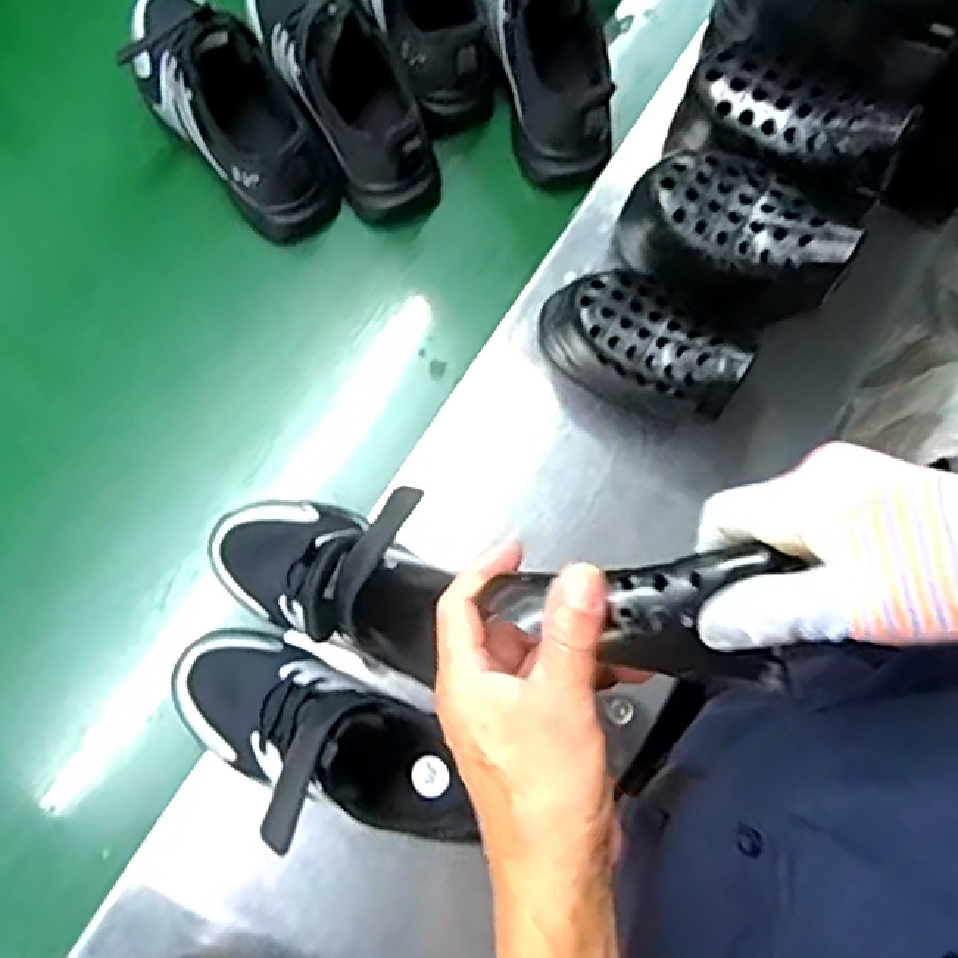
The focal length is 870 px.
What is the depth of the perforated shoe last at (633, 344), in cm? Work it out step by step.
Endpoints: (551, 295), (724, 409)
Real span ≈ 13.8 cm
Span in the image = sqrt((724 - 551)^2 + (409 - 295)^2) = 207 px
Distance = focal length * real span / span in the image = 870 * 13.8 / 207 = 58.0 cm
